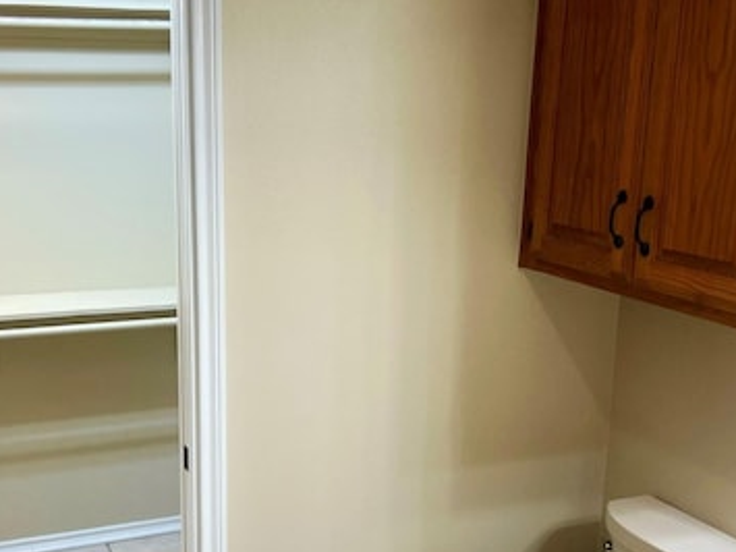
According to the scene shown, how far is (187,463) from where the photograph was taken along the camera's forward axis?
6.59 ft

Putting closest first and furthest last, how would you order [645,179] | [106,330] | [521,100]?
[645,179], [521,100], [106,330]

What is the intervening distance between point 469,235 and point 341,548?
797mm

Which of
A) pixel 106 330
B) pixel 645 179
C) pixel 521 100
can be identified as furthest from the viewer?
pixel 106 330

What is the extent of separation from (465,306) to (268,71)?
720 millimetres

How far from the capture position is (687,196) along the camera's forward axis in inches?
69.2

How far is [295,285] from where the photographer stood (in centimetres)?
202

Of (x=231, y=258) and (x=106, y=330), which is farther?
(x=106, y=330)

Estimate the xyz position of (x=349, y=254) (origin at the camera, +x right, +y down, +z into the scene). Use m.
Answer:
(-0.04, -0.05, 2.06)

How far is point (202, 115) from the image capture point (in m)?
1.85

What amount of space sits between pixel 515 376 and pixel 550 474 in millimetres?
304

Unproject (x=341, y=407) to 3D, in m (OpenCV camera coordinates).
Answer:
(-0.06, 0.30, 2.12)

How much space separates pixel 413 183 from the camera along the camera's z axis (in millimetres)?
2102

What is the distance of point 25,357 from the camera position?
10.4ft

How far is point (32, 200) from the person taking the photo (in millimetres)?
3118

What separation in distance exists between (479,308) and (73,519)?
2011 mm

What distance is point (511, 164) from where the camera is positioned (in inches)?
86.7

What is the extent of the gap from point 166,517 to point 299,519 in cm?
164

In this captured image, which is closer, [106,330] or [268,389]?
[268,389]

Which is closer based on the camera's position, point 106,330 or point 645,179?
point 645,179

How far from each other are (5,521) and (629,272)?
249cm

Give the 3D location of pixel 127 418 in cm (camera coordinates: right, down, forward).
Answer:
(-90, 53, 341)

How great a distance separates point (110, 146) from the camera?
10.5 ft
